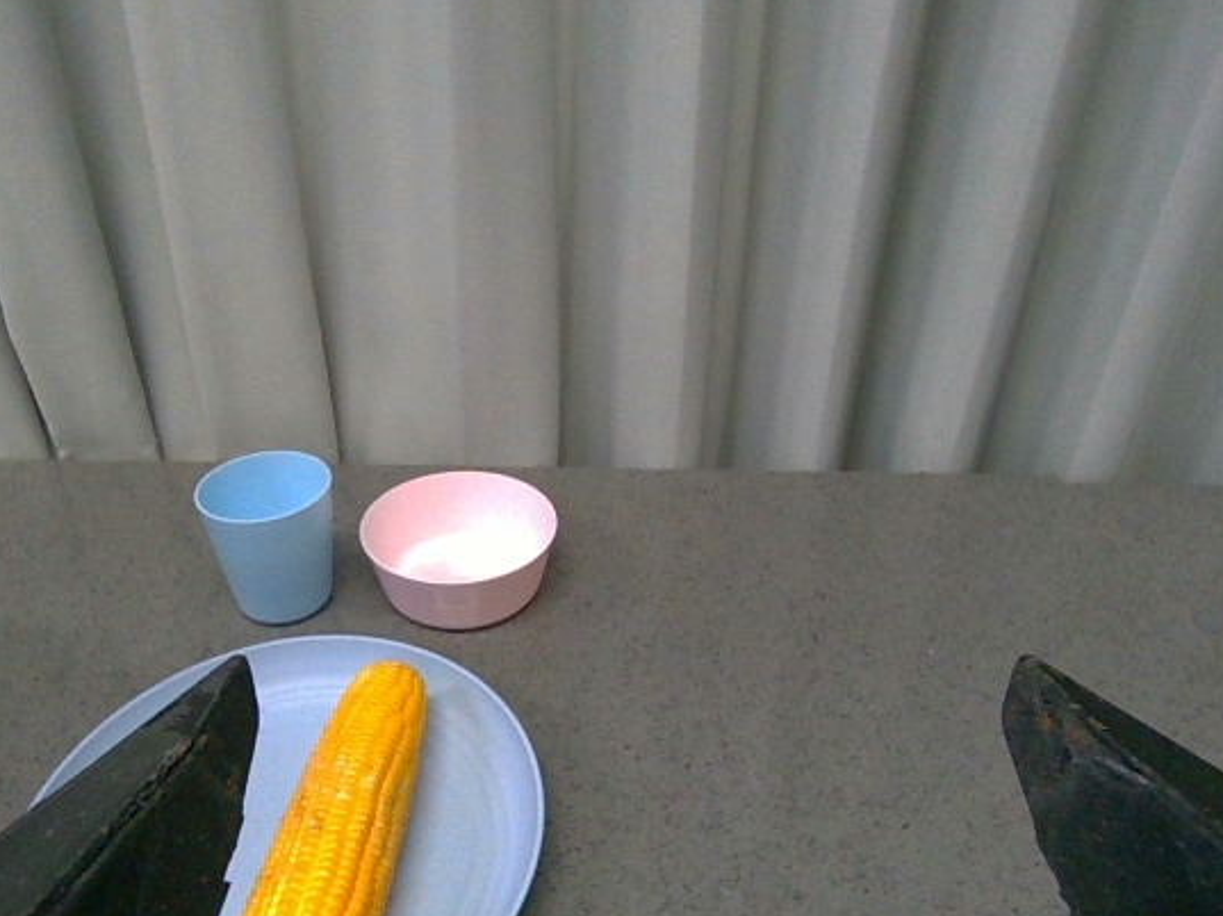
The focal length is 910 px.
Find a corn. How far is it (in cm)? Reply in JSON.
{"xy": [317, 903], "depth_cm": 33.2}
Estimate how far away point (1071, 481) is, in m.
0.676
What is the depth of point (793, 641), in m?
0.523
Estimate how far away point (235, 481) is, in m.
0.544
